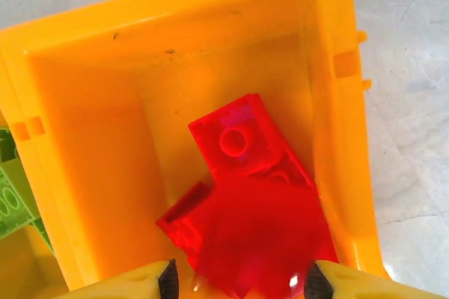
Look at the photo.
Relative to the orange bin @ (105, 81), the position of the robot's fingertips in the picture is lower.
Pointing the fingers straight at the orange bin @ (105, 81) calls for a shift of 7 cm to the left and 5 cm up.
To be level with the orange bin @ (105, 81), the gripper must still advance 8 cm.
